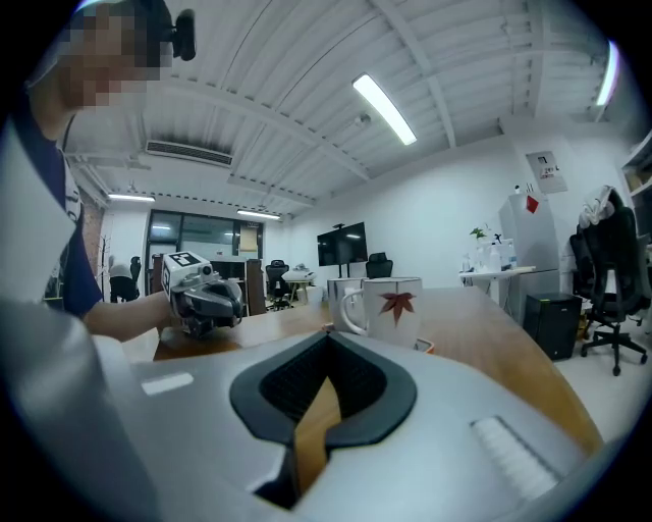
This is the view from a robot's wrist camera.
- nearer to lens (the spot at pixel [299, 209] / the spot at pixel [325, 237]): The spot at pixel [325, 237].
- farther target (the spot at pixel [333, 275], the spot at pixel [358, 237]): The spot at pixel [333, 275].
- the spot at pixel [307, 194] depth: 3.86 m.
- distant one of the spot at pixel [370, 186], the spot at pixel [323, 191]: The spot at pixel [323, 191].
